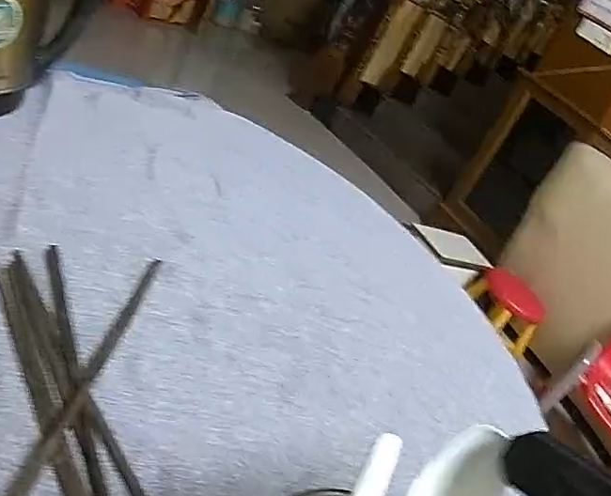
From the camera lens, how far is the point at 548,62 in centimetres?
218.6

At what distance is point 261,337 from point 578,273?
170.9 centimetres

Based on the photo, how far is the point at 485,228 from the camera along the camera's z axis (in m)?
2.377

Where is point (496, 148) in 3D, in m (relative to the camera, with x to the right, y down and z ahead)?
(0.833, -0.457, 2.407)

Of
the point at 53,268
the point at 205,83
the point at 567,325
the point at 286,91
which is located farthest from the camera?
the point at 286,91

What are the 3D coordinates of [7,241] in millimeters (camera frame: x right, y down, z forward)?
(-203, -11, 363)

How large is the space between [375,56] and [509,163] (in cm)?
118.6

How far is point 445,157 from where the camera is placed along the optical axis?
298.0cm

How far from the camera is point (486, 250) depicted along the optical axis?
2344 millimetres

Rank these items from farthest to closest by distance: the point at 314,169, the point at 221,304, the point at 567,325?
the point at 567,325, the point at 314,169, the point at 221,304

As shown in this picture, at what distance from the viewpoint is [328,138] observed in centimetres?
315.8

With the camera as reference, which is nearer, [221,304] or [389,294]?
[221,304]

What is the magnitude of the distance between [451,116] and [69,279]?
324.7cm

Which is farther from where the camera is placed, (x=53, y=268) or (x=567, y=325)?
(x=567, y=325)

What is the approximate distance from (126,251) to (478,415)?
0.316m

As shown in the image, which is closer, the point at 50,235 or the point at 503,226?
the point at 50,235

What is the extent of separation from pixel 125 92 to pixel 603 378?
1515 mm

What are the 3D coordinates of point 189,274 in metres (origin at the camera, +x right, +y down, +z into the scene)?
(-0.086, 0.019, 0.427)

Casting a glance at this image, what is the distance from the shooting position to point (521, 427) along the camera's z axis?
0.480m

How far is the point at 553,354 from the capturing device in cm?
187.6

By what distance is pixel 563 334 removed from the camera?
1847mm

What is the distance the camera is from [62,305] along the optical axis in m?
0.332

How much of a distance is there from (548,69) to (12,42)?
2216mm
